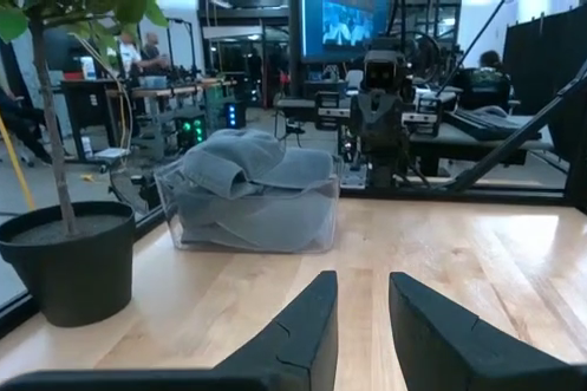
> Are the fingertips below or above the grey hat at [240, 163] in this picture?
Below
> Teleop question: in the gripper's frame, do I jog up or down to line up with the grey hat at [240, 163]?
Down
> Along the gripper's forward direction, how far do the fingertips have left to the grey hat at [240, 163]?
39.7 centimetres
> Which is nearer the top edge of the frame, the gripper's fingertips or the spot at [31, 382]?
The gripper's fingertips
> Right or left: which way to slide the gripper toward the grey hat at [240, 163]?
Left
